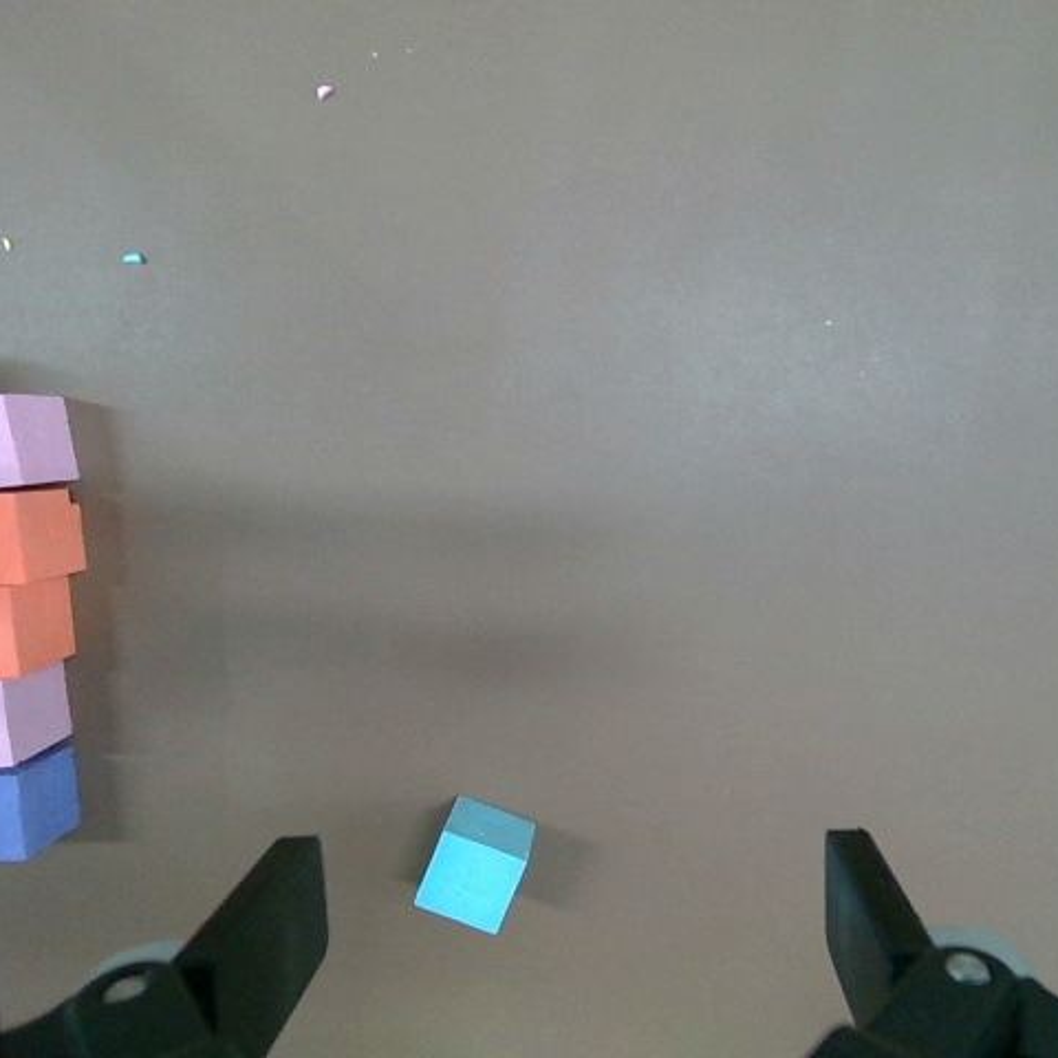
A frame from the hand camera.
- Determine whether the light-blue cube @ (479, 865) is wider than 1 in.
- yes
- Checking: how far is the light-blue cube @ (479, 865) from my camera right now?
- 22.7 in
